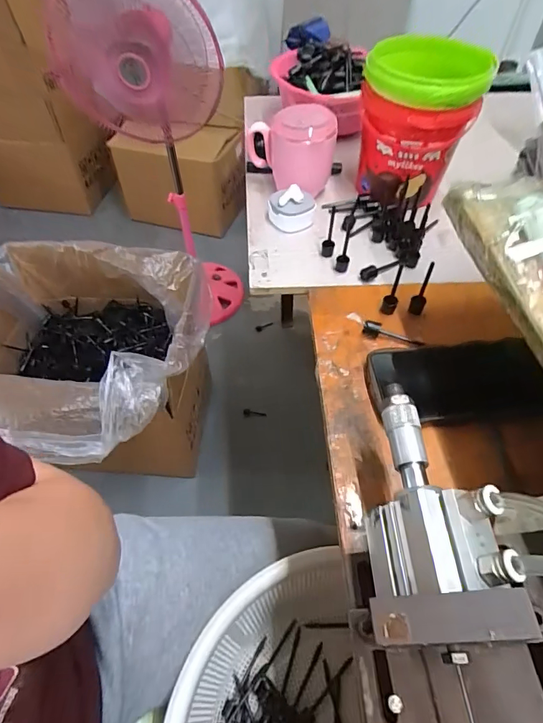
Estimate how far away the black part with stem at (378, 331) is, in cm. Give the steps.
Edges: (362, 325), (424, 345)
True size ≈ 6.3 cm
Size in pixels = √((424 - 362)² + (345 - 325)²) = 65 px
Focal length ≈ 420 px
Distance from the camera = focal length · true size / size in pixels = 420 · 6.3 / 65 = 40.7 cm
